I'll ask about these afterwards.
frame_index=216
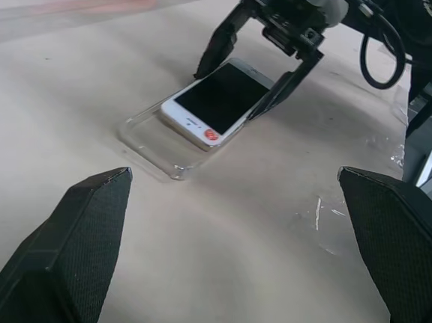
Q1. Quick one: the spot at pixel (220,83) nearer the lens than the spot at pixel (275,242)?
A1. No.

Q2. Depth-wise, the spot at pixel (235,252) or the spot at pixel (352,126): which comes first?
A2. The spot at pixel (235,252).

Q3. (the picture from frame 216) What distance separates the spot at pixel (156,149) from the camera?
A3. 209 mm.

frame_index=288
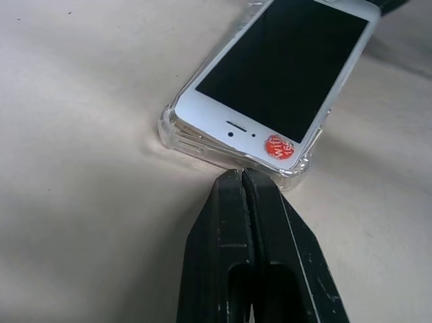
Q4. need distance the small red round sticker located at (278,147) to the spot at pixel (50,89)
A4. 104 mm.

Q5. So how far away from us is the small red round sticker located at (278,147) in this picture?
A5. 104 mm.

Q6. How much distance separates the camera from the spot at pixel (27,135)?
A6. 108 mm.

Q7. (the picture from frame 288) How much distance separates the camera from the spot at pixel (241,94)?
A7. 116 mm.

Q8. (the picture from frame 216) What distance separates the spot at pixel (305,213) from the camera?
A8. 207 mm.

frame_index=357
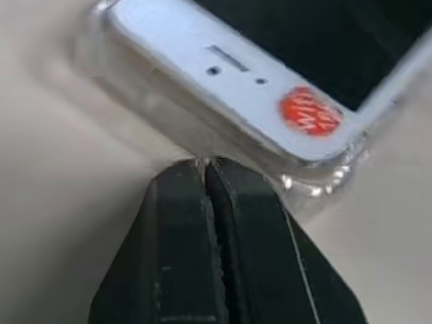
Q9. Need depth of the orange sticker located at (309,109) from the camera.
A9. 112 mm.

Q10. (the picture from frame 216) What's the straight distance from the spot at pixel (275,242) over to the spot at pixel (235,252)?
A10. 29 mm.

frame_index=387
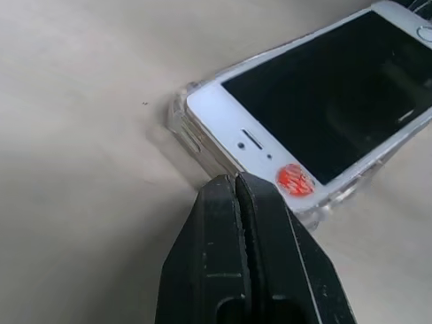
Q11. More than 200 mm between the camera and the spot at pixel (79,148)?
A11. No.

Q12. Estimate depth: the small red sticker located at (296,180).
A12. 108 mm.

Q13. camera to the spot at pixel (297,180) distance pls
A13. 108 mm.

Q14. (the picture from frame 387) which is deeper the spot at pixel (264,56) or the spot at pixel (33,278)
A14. The spot at pixel (264,56).

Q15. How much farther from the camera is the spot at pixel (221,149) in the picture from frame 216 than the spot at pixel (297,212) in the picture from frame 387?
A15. 129 mm.

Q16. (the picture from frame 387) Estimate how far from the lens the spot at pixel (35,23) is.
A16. 129 mm.

